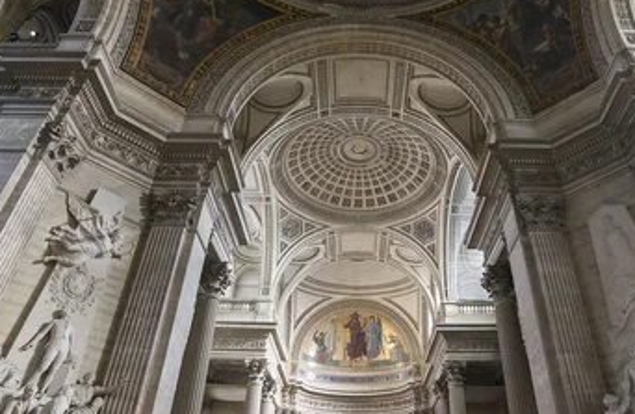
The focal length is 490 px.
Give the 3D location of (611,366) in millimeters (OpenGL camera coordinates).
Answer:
(4458, -2401, -7182)

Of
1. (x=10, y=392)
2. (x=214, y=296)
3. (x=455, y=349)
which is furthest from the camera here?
(x=455, y=349)

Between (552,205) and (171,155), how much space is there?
7.62m

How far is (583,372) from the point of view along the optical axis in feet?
23.8

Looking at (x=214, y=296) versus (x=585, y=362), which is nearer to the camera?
(x=585, y=362)

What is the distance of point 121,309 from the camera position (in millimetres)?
8708

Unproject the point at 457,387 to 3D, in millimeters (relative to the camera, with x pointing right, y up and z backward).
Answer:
(4935, -6191, -17109)

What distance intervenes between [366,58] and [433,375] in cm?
1357

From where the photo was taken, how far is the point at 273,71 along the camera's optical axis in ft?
39.7

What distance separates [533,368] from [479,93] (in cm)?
609

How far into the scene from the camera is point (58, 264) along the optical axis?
8160mm

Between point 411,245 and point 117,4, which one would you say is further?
point 411,245

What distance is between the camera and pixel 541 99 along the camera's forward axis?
10.4 m

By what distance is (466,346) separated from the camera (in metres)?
17.7

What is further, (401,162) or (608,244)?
(401,162)

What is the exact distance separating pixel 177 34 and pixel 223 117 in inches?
90.0

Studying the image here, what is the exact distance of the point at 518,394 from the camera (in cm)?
1022

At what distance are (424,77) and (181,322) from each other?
29.1ft

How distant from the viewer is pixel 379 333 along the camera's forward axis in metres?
24.9

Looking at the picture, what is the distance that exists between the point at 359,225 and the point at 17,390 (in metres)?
13.9

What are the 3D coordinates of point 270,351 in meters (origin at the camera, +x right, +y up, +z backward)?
(-1.67, -5.46, -19.57)

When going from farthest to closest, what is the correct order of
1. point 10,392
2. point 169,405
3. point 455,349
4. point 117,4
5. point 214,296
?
1. point 455,349
2. point 214,296
3. point 117,4
4. point 169,405
5. point 10,392

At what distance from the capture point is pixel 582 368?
7271 mm
